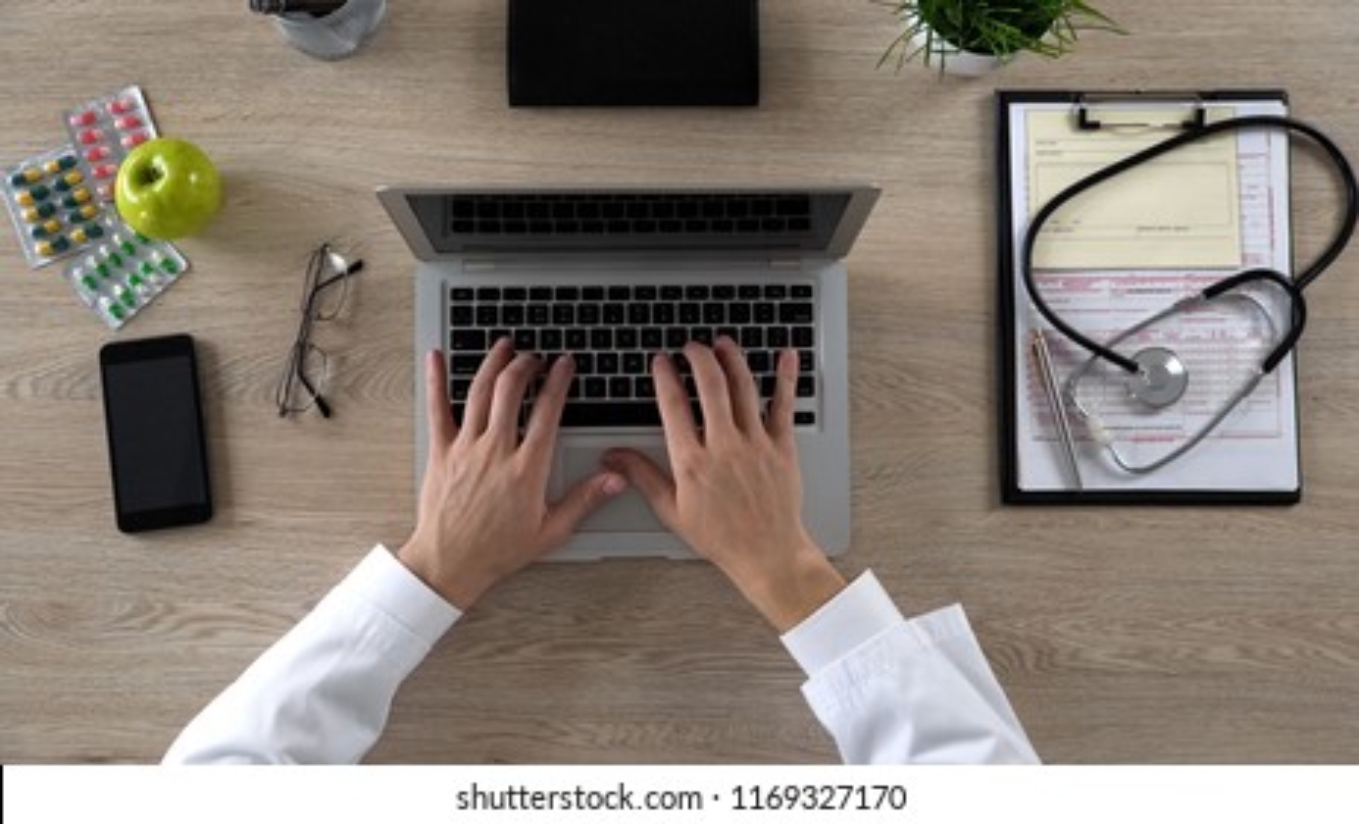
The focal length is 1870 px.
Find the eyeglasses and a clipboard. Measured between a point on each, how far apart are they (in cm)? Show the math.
Eyeglasses: pixel (304, 351), depth: about 141.6 cm
Clipboard: pixel (1128, 278), depth: about 142.7 cm
Offset in the image plane: about 62.8 cm
Depth offset = 142.7 - 141.6 = 1.1 cm
Straight-line distance = sqrt(offset in the image plane^2 + depth offset^2) = sqrt(62.8^2 + 1.1^2) = 62.8 cm
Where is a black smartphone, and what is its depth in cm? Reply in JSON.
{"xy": [154, 434], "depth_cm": 140.9}
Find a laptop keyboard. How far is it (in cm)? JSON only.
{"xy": [633, 339], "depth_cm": 139.0}
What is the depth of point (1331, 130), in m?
1.434
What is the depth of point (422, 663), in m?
1.397
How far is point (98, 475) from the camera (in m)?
1.413
